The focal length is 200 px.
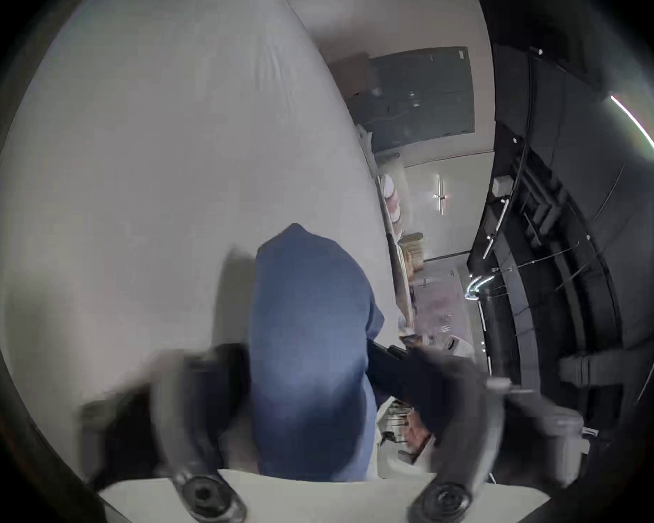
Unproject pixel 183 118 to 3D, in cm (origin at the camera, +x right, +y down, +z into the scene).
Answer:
(-7.6, -7.5, 6.8)

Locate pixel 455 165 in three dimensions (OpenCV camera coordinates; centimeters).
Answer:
(228.2, -170.0, 281.2)

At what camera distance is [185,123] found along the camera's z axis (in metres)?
0.07

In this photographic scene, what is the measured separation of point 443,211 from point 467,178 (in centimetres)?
99.2

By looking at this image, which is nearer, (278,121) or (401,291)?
(278,121)

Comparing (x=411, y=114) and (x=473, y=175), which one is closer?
(x=411, y=114)

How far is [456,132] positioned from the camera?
2.26 m

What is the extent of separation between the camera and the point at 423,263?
569.5 cm

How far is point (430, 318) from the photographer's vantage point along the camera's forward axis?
258.19 inches

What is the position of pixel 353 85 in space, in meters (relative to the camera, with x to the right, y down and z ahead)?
(0.231, -1.558, 1.300)

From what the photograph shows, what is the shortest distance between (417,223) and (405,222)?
16.79 inches

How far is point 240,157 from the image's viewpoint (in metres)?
0.11

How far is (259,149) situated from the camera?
134mm

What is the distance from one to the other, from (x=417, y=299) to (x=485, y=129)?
6.24m

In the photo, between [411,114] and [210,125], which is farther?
[411,114]

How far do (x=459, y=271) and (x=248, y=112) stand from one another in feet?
25.04

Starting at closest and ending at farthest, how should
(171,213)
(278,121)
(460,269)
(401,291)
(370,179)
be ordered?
(171,213) → (278,121) → (370,179) → (401,291) → (460,269)

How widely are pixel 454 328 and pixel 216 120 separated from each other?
7.70m

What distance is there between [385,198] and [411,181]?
92.1 centimetres

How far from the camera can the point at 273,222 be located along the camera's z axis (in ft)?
0.46

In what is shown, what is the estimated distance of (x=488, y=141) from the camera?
2.22 meters

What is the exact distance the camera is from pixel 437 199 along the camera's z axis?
355.7 centimetres

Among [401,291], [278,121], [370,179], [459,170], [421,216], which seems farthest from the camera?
[421,216]
